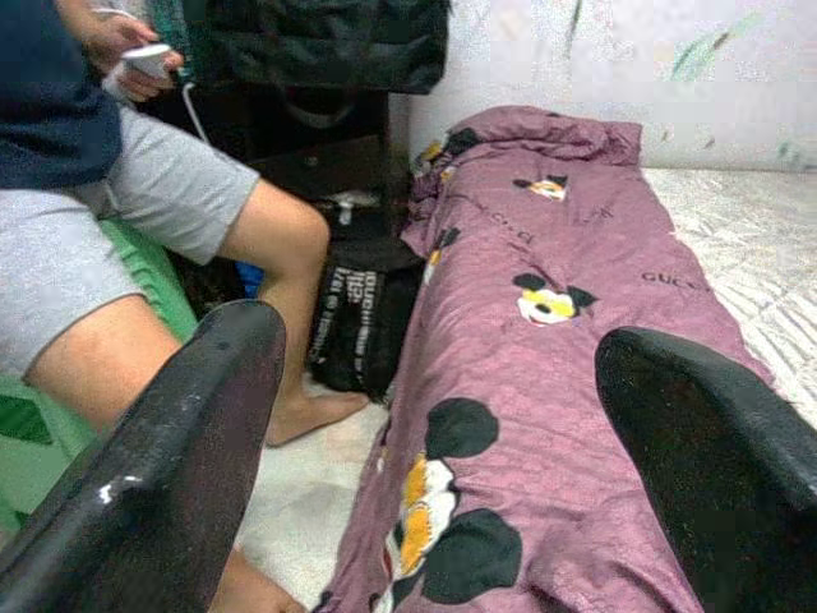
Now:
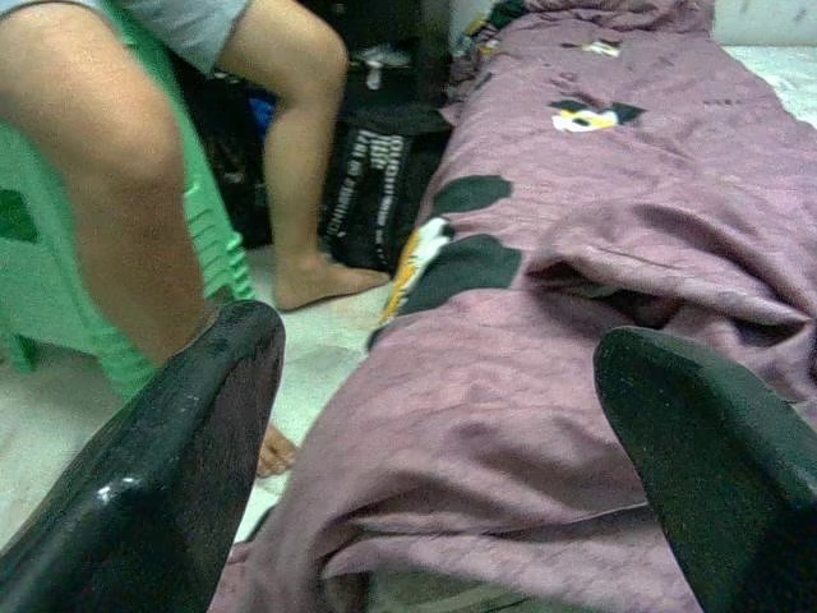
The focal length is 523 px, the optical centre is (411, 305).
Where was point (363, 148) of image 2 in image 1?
[339, 284]
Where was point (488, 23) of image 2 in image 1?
[444, 151]
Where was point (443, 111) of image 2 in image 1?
[409, 234]
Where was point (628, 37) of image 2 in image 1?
[571, 171]
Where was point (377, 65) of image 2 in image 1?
[348, 206]
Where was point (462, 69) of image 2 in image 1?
[423, 189]
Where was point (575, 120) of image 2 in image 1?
[537, 306]
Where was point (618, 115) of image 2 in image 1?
[574, 300]
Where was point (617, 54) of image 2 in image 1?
[563, 196]
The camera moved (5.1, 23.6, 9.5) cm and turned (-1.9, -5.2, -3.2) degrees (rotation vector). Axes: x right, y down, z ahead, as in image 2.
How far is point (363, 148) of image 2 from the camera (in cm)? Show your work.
In image 1: (339, 284)
Lens distortion: small
Corrected for the turn = (339, 284) rotated by (1.9, 5.2, 3.2) degrees = (389, 264)
Shift in y = 264 - 148 = 116 px
Pixels from centre = 264 - 305 = -41 px
Depth = (focal length * move down - pixels from centre * move ahead) / shift = (523 * 23.6 - (-41) * 9.5) / 116 = (12342.8 - (-389.5)) / 116 = 12732.3 / 116 = 109.8 cm
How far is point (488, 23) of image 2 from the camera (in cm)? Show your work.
In image 1: (444, 151)
Lens distortion: small
Corrected for the turn = (444, 151) rotated by (1.9, 5.2, 3.2) degrees = (502, 134)
Shift in y = 134 - 23 = 111 px
Pixels from centre = 134 - 305 = -171 px
Depth = (focal length * move down - pixels from centre * move ahead) / shift = (523 * 23.6 - (-171) * 9.5) / 111 = (12342.8 - (-1624.5)) / 111 = 13967.3 / 111 = 125.8 cm
